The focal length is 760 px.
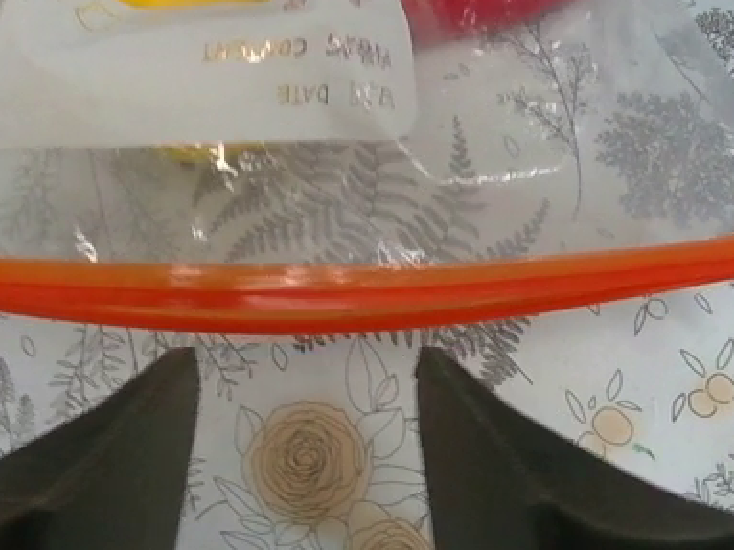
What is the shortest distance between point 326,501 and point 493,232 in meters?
0.105

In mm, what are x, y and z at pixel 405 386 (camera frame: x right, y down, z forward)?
(12, 37, 251)

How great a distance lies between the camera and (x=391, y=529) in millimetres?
241

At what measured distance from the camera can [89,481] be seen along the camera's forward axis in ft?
0.263

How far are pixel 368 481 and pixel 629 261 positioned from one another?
0.107m

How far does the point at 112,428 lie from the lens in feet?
0.321

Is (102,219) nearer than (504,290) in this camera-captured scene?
No

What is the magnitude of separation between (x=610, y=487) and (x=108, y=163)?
23.4 centimetres

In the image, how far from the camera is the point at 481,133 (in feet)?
0.884

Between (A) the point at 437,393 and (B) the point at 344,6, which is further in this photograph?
(B) the point at 344,6

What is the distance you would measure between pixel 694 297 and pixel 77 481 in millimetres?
223

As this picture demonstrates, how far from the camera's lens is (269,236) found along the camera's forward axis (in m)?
0.263

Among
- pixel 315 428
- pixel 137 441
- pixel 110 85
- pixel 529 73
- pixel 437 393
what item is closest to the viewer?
pixel 137 441

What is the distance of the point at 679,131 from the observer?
0.877 ft

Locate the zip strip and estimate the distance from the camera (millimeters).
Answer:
[330, 290], 179 millimeters

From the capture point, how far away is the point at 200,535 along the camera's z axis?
242mm

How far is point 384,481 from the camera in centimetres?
24.4

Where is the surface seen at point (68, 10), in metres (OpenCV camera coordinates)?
(-0.076, -0.067, 0.185)
